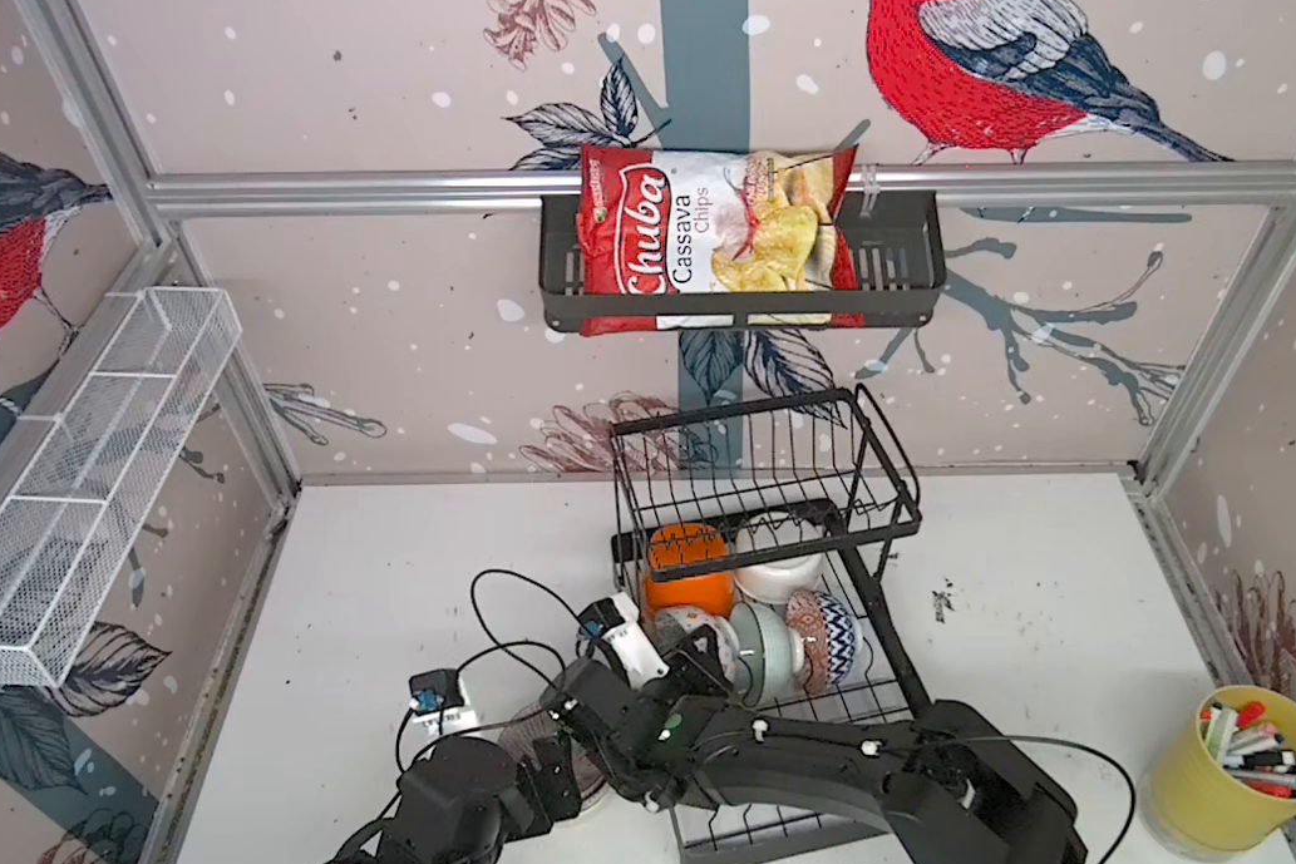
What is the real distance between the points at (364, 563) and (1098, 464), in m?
1.003
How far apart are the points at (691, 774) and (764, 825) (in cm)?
25.8
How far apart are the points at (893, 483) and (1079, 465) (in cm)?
51.8
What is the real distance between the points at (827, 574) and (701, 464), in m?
0.275
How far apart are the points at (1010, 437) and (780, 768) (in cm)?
78.0
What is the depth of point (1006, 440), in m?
1.235
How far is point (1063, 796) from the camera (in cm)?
57.8
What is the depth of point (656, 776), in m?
0.693
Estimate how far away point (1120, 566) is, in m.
1.141
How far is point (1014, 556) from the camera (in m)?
1.153
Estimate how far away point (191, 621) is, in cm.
114.3
